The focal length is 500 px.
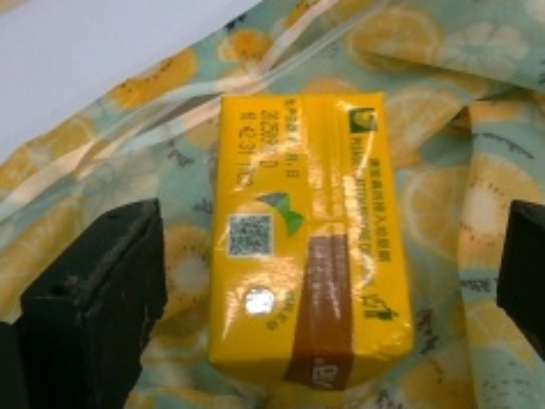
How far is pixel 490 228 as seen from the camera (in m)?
0.177

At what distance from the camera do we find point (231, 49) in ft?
0.803

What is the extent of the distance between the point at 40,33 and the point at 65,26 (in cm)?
1.5

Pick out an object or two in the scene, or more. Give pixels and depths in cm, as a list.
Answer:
- cloth bag (513, 72): 19.5 cm
- yellow drink carton (309, 235): 10.6 cm

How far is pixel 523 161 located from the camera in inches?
7.15

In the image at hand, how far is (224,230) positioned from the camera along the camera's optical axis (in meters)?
0.108

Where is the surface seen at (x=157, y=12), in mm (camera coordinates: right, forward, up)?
(-67, 295, 113)

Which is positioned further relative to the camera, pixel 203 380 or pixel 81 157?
pixel 81 157

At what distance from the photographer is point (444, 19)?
228 millimetres

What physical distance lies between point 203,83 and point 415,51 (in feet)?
0.323

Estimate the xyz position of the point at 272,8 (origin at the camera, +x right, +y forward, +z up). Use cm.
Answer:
(0.0, 23.3, 9.2)

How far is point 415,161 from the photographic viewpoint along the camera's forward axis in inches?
8.75

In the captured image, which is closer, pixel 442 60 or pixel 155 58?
pixel 442 60

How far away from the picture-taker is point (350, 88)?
24.1 cm

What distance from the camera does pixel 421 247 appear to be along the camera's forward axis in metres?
0.205

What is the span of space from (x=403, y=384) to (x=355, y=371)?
0.325 ft

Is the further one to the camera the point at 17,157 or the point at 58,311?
the point at 17,157

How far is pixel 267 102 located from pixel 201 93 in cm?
11.4
